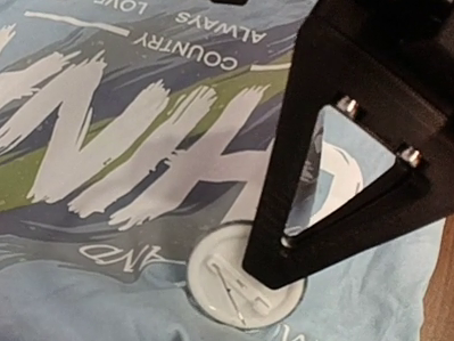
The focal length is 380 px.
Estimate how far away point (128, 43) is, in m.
0.26
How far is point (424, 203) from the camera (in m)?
0.09
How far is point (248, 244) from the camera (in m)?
0.12
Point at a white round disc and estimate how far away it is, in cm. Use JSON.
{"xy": [227, 291], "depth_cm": 12.5}
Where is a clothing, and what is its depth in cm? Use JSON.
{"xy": [16, 199], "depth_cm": 19.9}
